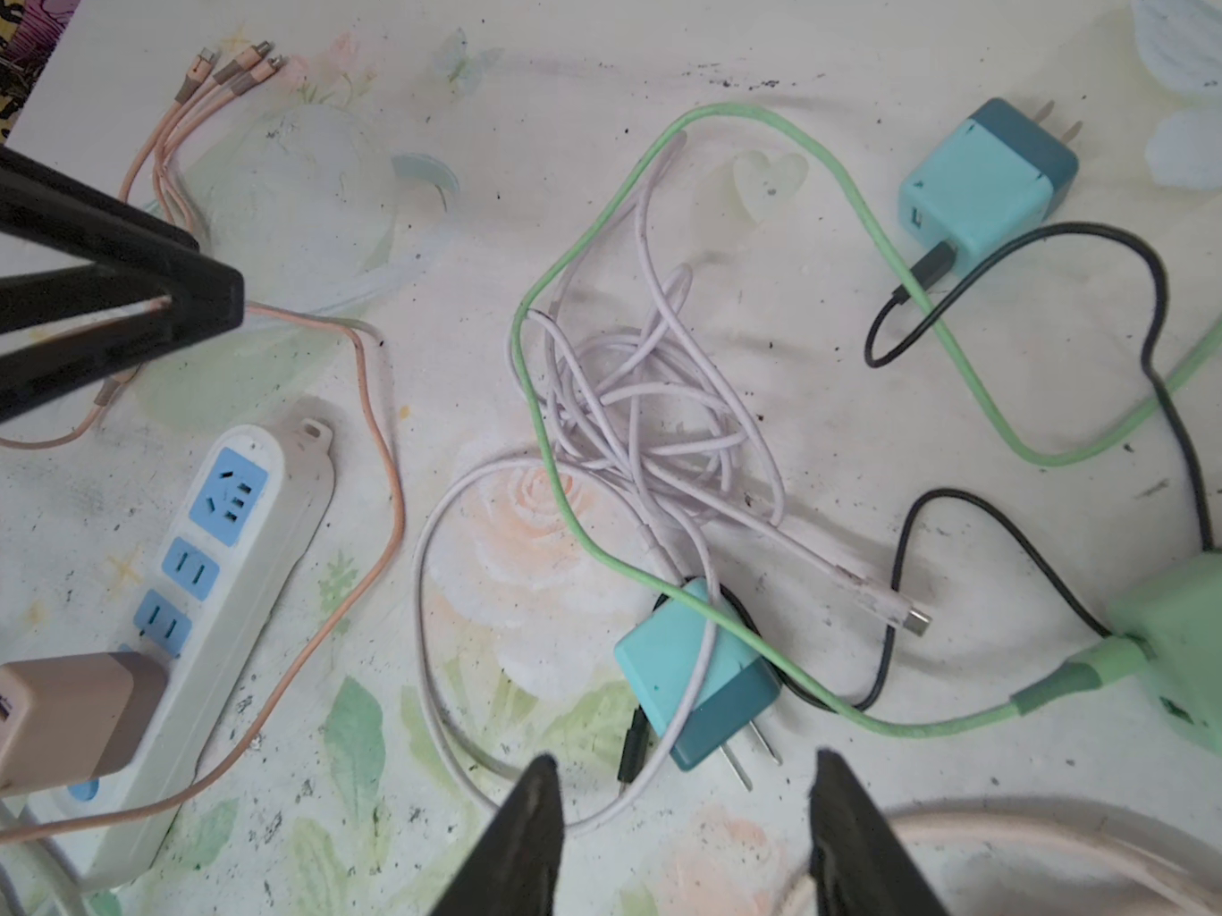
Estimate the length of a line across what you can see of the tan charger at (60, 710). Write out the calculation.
Real size ≈ 4.6 cm
Edge pixels: (52, 658), (72, 783)
Size in pixels = √((72 − 52)² + (783 − 658)²) = 127 px
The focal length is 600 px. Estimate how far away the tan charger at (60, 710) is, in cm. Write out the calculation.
Depth = focal length × real size / size in pixels = 600 × 4.6 / 127 = 21.7 cm
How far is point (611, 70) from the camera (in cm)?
30.4
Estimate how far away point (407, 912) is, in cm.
23.2
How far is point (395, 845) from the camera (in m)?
0.240
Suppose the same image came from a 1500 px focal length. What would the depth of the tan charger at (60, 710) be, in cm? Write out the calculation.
Depth = focal length × real size / size in pixels = 1500 × 4.6 / 127 = 54.3 cm
